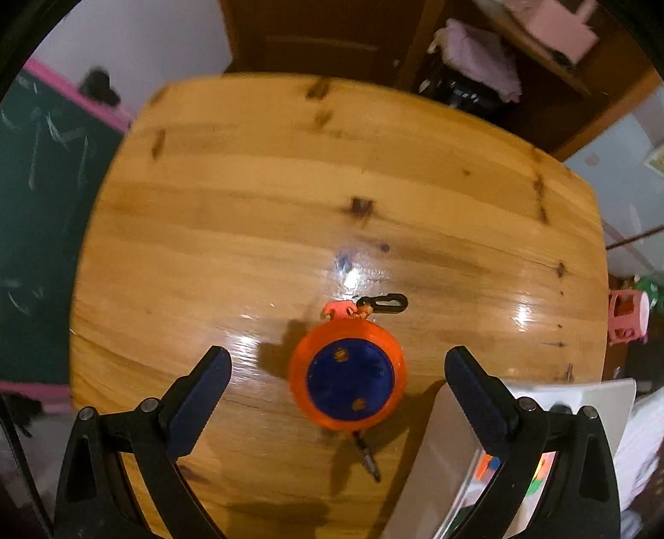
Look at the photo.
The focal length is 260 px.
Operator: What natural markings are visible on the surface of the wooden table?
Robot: The wooden surface shows dark knots and visible grain lines.
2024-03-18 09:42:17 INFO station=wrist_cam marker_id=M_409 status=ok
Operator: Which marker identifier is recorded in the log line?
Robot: M_409
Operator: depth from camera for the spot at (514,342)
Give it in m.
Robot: 0.186 m
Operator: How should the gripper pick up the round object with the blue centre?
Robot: Grasp it gently by opposite sides of its rim.
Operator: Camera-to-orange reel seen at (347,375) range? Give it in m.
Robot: 0.143 m
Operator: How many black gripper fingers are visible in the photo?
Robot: Two.
